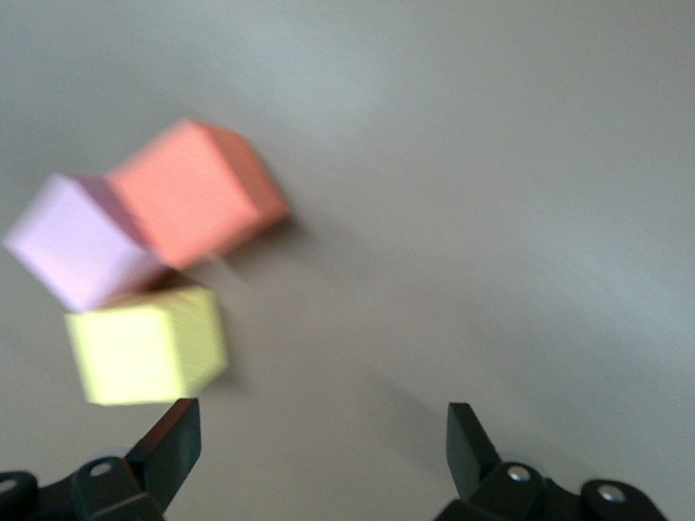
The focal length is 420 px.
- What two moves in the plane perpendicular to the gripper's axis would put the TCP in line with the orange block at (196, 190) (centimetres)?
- 7.6 centimetres to the left, 9.7 centimetres up
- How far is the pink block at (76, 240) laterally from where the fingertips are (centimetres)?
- 15.1 centimetres to the left
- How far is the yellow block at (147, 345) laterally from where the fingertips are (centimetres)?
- 11.4 centimetres to the left
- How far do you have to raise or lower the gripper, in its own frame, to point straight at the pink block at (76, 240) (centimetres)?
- 6.9 centimetres up
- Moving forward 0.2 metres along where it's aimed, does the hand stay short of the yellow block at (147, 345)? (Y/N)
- N
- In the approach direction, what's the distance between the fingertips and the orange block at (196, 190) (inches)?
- about 3.0 inches
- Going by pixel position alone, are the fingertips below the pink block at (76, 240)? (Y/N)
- Y
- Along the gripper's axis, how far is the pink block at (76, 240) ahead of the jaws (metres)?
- about 0.087 metres
